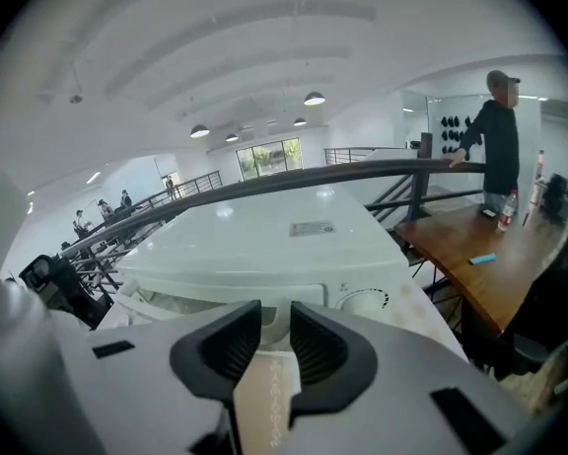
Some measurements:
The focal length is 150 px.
1. Compute the depth of the spot at pixel (354, 227) in camera coordinates.
~13.6 cm
2. Let me know the depth of the dial at (367, 299).
~11.2 cm
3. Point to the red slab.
There isn't a red slab in this view.
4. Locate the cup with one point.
I can't see the cup here.
